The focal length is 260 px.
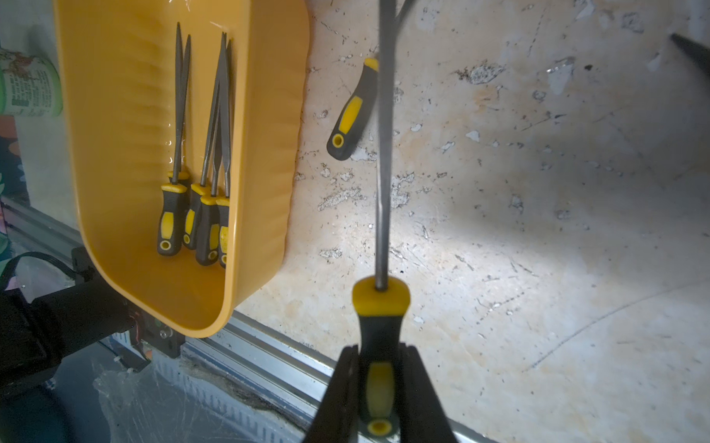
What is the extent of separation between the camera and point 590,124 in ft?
0.41

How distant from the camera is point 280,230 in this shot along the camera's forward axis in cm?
20.0

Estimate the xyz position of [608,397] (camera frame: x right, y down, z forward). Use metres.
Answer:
(0.151, 0.098, 0.149)

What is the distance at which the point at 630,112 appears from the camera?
0.12 meters

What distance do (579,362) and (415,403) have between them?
0.15 meters

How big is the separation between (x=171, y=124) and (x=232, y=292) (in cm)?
17.0

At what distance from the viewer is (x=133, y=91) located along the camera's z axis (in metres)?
0.21

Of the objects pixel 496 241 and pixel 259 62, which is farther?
pixel 496 241

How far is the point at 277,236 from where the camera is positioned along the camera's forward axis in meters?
0.20

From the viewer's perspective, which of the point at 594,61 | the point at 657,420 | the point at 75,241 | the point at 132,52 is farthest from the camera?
the point at 75,241

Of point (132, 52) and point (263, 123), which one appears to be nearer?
point (263, 123)

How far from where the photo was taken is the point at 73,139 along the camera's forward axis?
0.19 m

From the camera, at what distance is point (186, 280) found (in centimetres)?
22.3

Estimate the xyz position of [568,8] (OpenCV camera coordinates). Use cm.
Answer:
(10.4, -9.7, 11.9)

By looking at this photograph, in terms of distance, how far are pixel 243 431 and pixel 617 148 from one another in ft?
1.27

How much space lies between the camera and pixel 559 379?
0.16 m

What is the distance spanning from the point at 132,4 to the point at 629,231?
347 millimetres
